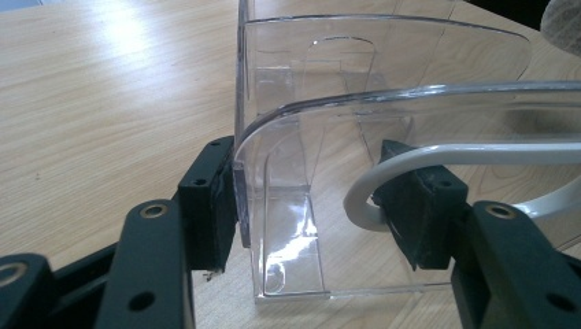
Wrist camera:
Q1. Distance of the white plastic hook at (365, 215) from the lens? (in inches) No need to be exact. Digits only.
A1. 5

